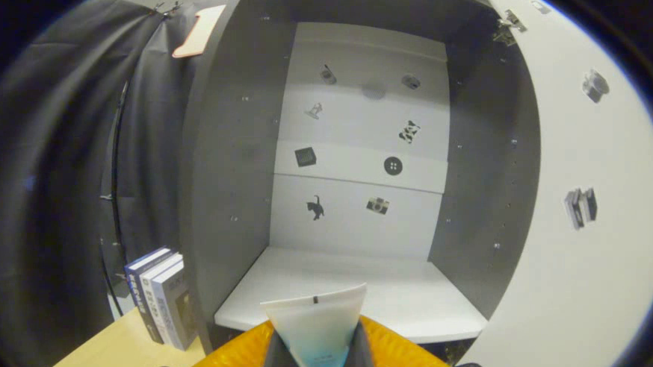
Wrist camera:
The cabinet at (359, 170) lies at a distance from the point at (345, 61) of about 29.2cm.
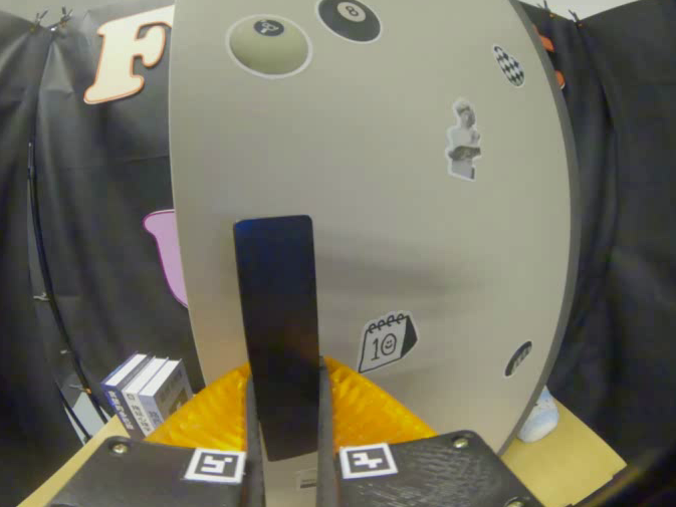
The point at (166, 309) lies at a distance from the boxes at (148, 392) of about 11.6cm.
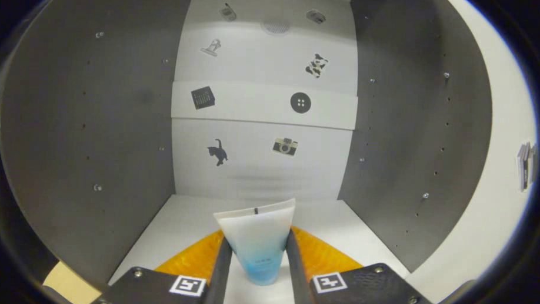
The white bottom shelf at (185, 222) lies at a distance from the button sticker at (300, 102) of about 30.4cm.
